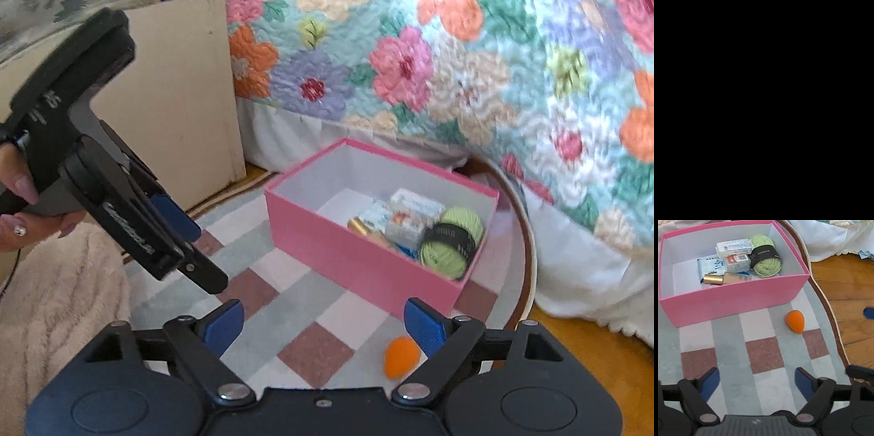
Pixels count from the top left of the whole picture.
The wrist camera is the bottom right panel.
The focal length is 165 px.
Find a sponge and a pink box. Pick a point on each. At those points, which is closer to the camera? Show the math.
Sponge: at (795, 321), depth ≈ 34.2 cm
Pink box: at (731, 304), depth ≈ 31.0 cm
Depths: 31.0 < 34.2
Closer to the camera: pink box
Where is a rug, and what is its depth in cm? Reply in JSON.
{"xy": [731, 350], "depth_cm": 32.4}
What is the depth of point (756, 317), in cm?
36.3
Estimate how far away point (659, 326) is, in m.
0.316
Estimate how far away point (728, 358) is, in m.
0.316
